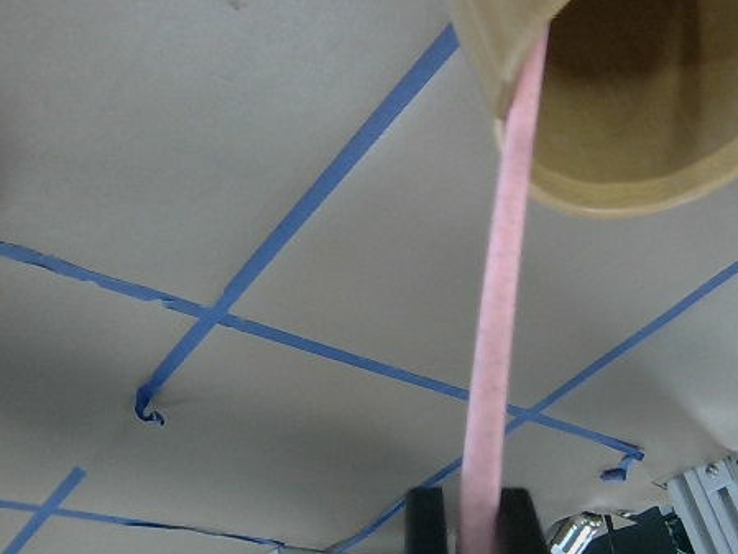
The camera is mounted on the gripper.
Find the depth of the point at (701, 268).
[A] 44 cm
[B] 67 cm
[A]
Could you tell me how far apart the point at (701, 268) and the point at (484, 300) really are?
[A] 33 cm
[B] 22 cm
[A]
depth from camera for the point at (326, 424)
[A] 36 cm
[B] 51 cm
[C] 25 cm
[D] 73 cm
[B]
